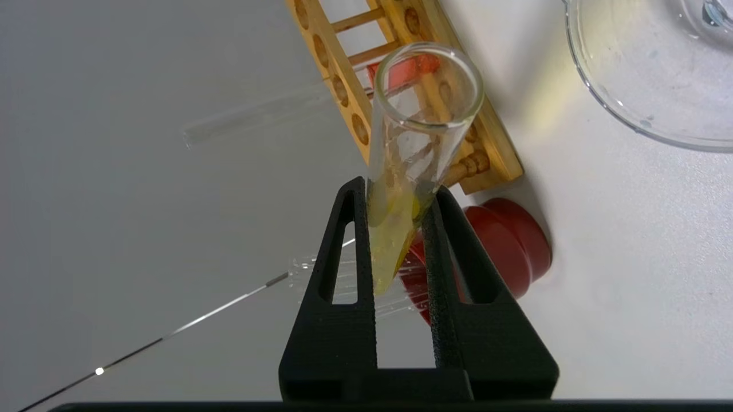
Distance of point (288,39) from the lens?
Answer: Around 457 millimeters
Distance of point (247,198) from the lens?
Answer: Around 425 millimeters
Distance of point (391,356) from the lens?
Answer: Around 444 millimeters
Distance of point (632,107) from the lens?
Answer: Around 169 millimeters
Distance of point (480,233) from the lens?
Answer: Around 257 millimeters
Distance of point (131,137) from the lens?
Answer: Around 403 millimeters
